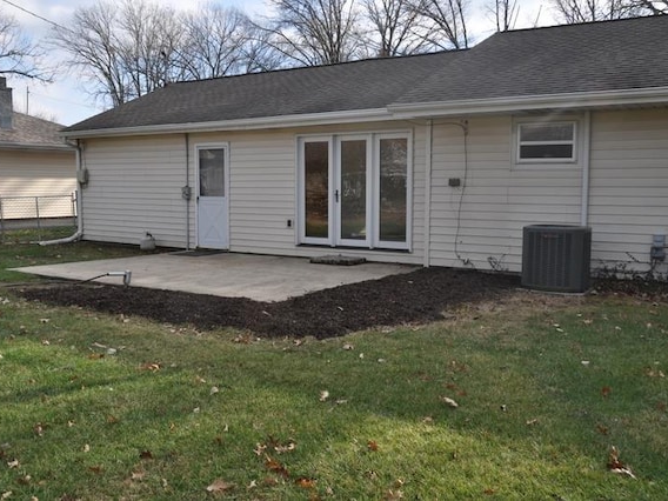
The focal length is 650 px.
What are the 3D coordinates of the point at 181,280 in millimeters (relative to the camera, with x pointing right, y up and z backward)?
(-2048, -403, -8750)

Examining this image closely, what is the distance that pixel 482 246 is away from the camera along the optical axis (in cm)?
951

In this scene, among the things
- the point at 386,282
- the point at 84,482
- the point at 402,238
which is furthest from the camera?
the point at 402,238

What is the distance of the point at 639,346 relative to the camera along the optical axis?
5335mm

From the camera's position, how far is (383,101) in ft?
33.2

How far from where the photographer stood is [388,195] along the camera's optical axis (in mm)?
10379

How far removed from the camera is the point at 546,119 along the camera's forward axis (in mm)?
8887

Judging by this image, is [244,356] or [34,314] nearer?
[244,356]

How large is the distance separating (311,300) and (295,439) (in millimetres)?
3724

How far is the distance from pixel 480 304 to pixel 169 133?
779cm

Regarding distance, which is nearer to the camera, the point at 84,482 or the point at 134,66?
the point at 84,482

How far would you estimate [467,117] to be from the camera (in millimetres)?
9070

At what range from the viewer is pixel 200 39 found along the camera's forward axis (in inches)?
1534

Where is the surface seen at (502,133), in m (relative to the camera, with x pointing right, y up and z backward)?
(2.37, 1.64, -9.23)

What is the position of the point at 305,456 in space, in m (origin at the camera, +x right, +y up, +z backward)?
(-0.15, -1.04, -3.29)

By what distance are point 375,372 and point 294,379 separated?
0.59m

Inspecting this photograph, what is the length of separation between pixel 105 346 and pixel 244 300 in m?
2.02

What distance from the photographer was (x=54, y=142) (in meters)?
21.3

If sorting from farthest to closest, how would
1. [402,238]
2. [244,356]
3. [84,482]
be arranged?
[402,238]
[244,356]
[84,482]

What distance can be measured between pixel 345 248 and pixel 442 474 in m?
7.89

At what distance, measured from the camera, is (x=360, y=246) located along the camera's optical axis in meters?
10.8

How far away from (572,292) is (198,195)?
24.3 ft
